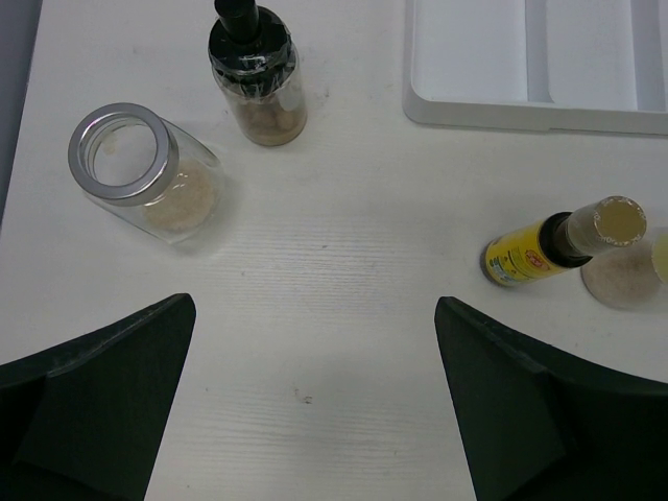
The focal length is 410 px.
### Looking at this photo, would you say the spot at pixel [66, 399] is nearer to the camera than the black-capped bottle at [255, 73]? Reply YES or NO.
YES

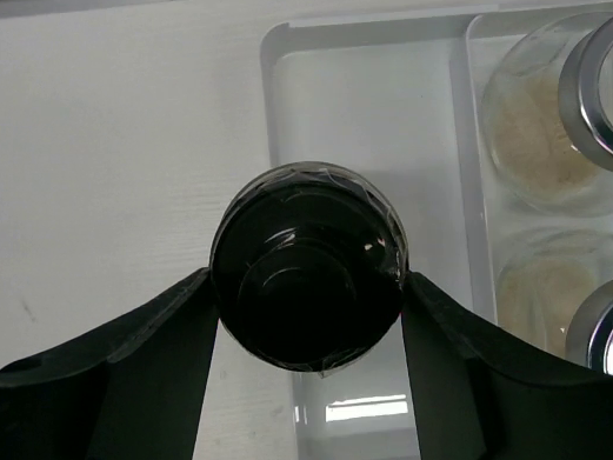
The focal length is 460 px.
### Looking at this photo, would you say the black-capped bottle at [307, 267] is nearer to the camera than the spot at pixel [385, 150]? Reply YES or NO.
YES

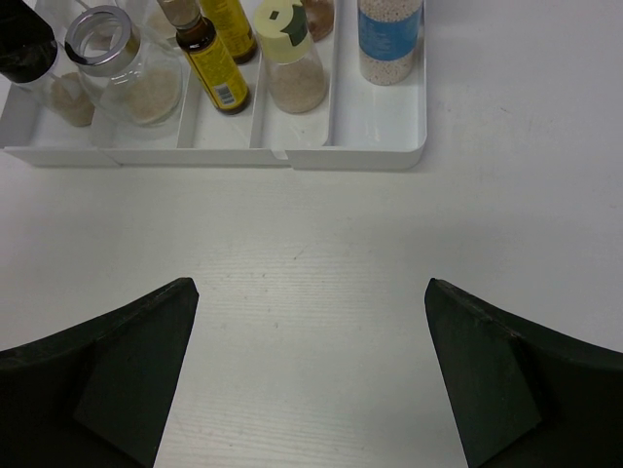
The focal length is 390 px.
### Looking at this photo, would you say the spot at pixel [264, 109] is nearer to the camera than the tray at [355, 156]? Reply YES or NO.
NO

